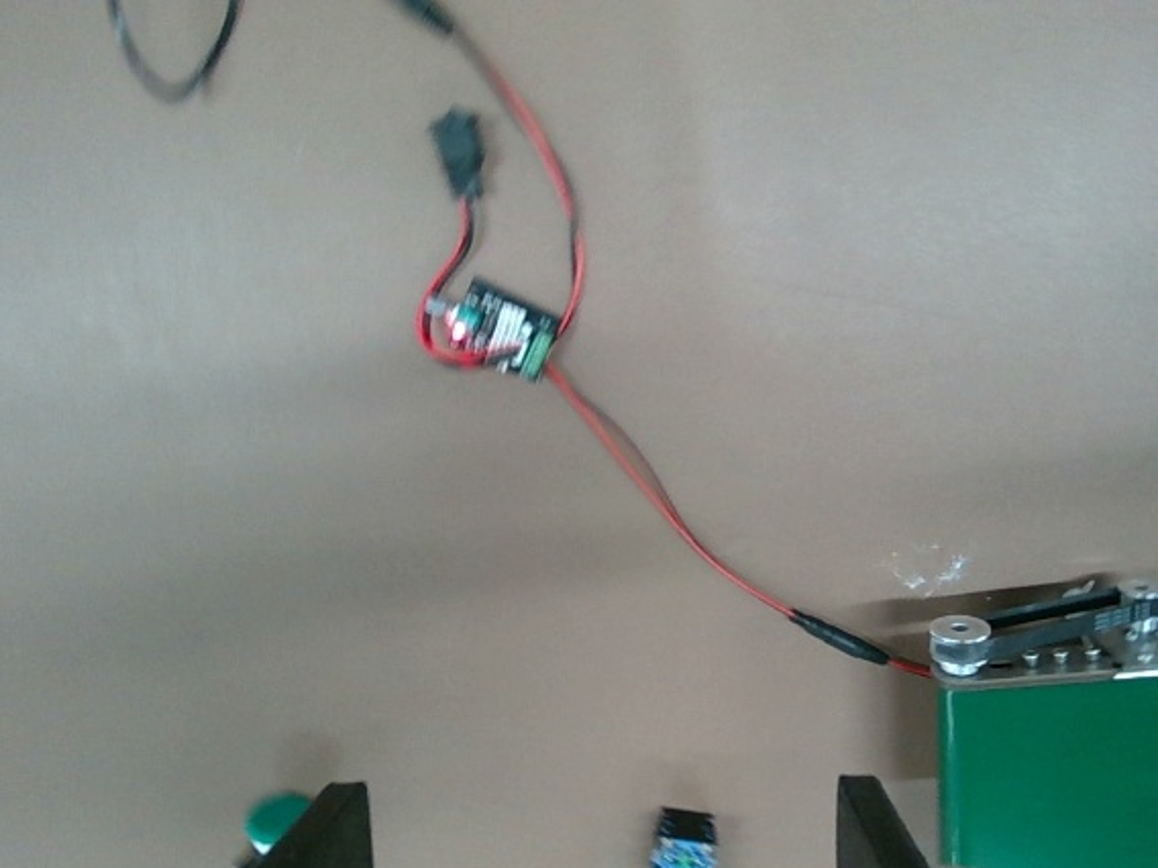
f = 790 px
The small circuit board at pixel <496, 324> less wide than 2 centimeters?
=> no
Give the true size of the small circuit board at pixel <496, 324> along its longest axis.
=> 0.052 meters
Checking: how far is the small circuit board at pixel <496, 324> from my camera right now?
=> 0.391 meters
